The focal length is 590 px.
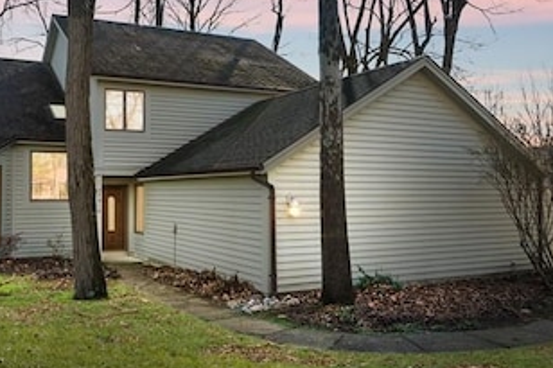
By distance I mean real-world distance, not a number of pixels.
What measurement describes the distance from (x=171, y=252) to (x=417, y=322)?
731cm

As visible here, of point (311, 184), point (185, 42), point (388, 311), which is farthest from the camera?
point (185, 42)

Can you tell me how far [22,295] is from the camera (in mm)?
10370

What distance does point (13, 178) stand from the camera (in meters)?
15.1

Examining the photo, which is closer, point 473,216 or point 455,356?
point 455,356

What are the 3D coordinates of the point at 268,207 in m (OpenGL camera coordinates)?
(-0.19, -0.44, -11.48)

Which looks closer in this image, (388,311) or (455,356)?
(455,356)

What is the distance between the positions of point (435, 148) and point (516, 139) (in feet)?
5.66

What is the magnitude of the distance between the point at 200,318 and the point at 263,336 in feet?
4.67

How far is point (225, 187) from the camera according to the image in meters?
12.8

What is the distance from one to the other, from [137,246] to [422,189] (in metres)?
8.09

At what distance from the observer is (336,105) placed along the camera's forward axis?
33.4 feet

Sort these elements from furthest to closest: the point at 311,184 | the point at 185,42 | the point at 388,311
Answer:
1. the point at 185,42
2. the point at 311,184
3. the point at 388,311

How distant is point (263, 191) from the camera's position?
11.6 m

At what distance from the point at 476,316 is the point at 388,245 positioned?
10.5ft

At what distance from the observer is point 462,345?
27.5ft

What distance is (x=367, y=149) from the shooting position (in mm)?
12793

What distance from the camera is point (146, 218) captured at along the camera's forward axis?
16381 mm

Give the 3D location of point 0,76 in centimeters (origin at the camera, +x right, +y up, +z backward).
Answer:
(-926, 363, -1885)

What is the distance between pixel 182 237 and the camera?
14527 mm

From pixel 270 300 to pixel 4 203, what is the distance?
8.20m

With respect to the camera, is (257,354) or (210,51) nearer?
(257,354)

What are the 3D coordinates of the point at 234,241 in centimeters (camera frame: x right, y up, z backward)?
(-92, -120, -1250)
